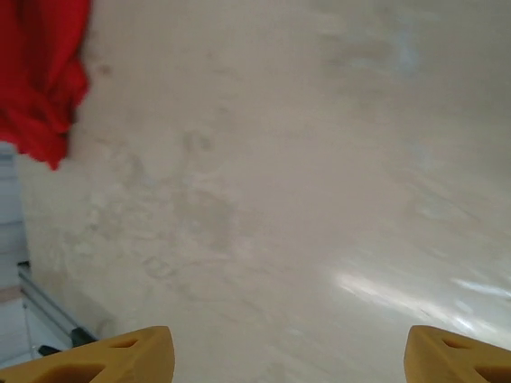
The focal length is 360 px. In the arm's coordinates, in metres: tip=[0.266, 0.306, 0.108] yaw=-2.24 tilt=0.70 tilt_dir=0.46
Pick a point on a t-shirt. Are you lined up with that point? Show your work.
T-shirt: at (36, 81)
Spot straight below the gripper: (412, 256)
Offset right in the picture ~ -0.361 m
Offset up in the picture ~ 0.116 m
Picture right, in the arm's axes = (cos(yaw), sin(yaw)) = (cos(-2.24), sin(-2.24)) = (-0.620, -0.784)
Picture up, in the arm's axes = (-sin(yaw), cos(yaw)) = (0.784, -0.620)
Move = offset right * picture right + offset up * picture up = -0.361 * (-0.620, -0.784) + 0.116 * (0.784, -0.620) = (0.315, 0.211) m
Goal = tip + move = (0.266, 0.306) + (0.315, 0.211) = (0.581, 0.517) m
Length of the move = sqrt(0.315**2 + 0.211**2) = 0.379 m
Lined up (within 0.02 m)? 0.379 >= 0.02, so no
